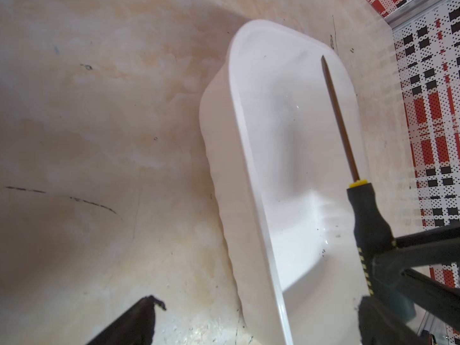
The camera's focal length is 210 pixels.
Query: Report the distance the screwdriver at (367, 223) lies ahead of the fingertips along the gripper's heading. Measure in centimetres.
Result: Approx. 6 cm
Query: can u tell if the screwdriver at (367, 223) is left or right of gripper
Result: Right
